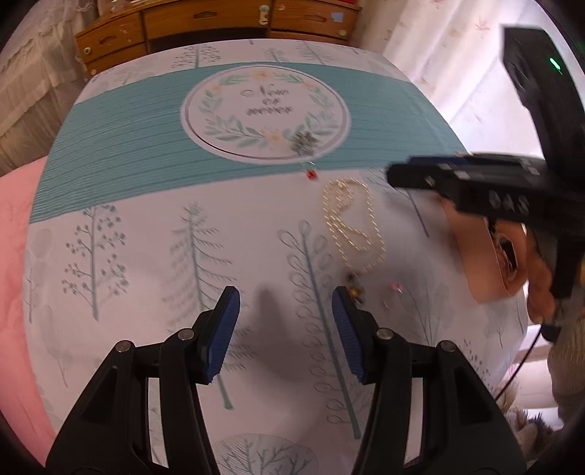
**Question:** How far from the camera would you say the spot at [376, 49] is? Give it in cm.
**Answer:** 54.2

**Question:** How far from the camera would you say the spot at [387, 58] is? Give it in cm.
**Answer:** 50.7

**Question:** How far from the camera would you say the spot at [446, 241] is? Give it in cm.
**Answer:** 19.8

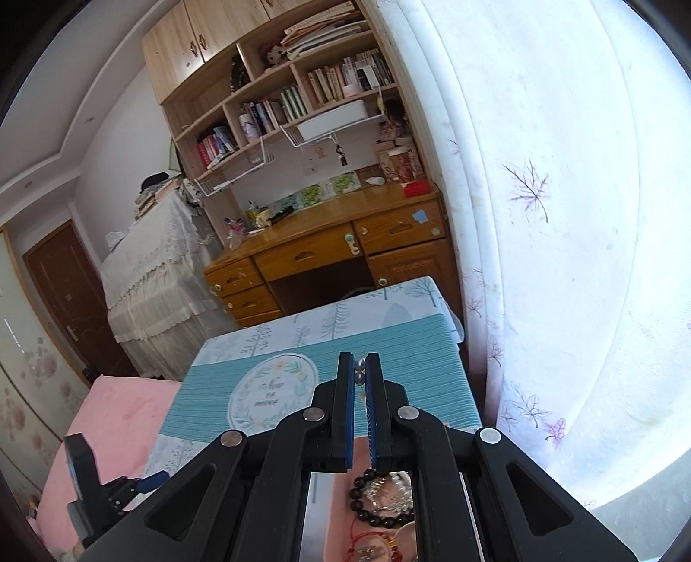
**Question:** How far from the camera would you say the spot at [264, 90] is? Give it in cm.
**Answer:** 110.8

**Question:** How far from the camera would you say the spot at [255, 340] is? Give it in cm.
**Answer:** 65.9

**Question:** How far from the camera would you say the spot at [449, 366] is? Give it in cm.
**Answer:** 40.2

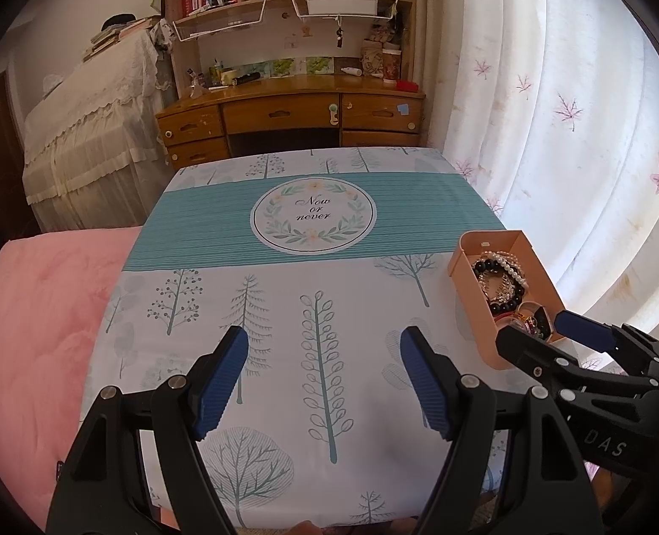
**Question:** How far from the camera would you say the spot at [224, 49] is? Give it in cm.
**Answer:** 101.8

**Question:** How far from the camera would you say the spot at [256, 400] is? Give it in cm.
**Answer:** 22.4

**Question:** How far from the camera would you say the spot at [540, 204] is? Give it in cm.
**Answer:** 37.3

